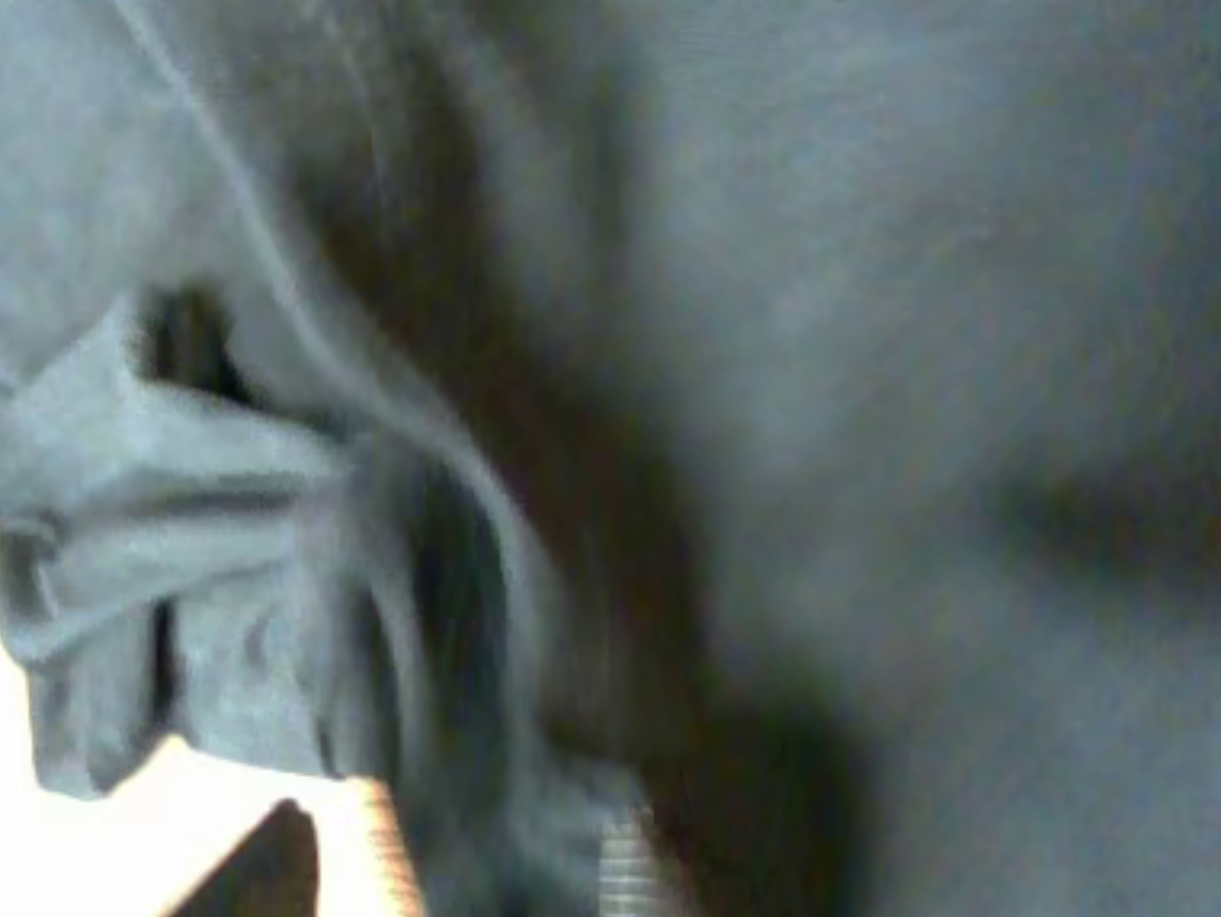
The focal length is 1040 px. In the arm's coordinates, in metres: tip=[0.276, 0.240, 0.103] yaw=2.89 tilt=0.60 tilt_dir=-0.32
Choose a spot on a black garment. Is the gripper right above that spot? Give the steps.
Black garment: pixel (841, 270)
Where the gripper would land: (816, 493)
Gap right in the picture: about -0.002 m
Gap up in the picture: about 0.036 m
Picture right, in the arm's axes = (cos(yaw), sin(yaw)) = (cos(2.89), sin(2.89)) = (-0.969, 0.249)
Picture up, in the arm's axes = (-sin(yaw), cos(yaw)) = (-0.249, -0.969)
Move = gap right * picture right + gap up * picture up = -0.002 * (-0.969, 0.249) + 0.036 * (-0.249, -0.969) = (-0.007, -0.035) m
Goal = tip + move = (0.276, 0.240) + (-0.007, -0.035) = (0.269, 0.205) m
Length of the move = sqrt((-0.007)^2 + (-0.035)^2) = 0.036 m
Lined up (within 0.02 m)? 0.036 >= 0.02, so no
